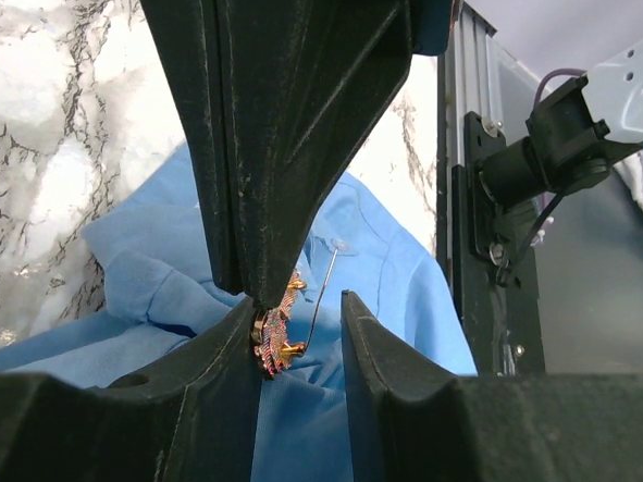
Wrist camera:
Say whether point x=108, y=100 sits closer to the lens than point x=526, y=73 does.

Yes.

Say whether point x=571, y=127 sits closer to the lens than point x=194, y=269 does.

No.

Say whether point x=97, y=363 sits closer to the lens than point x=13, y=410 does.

No.

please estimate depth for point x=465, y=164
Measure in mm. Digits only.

479

